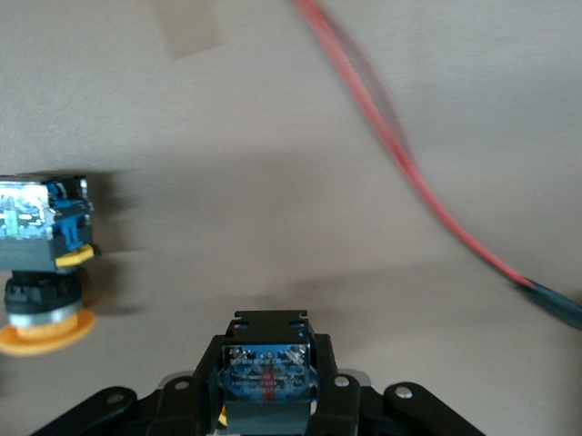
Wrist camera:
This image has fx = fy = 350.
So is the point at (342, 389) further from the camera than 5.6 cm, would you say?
Yep
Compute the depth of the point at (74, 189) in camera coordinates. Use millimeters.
160 mm
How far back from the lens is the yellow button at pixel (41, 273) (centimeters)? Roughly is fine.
16 cm
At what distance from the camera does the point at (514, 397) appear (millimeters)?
200 mm
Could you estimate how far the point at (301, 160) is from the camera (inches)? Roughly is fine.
6 in
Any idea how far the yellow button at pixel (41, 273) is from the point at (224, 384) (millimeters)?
99 mm
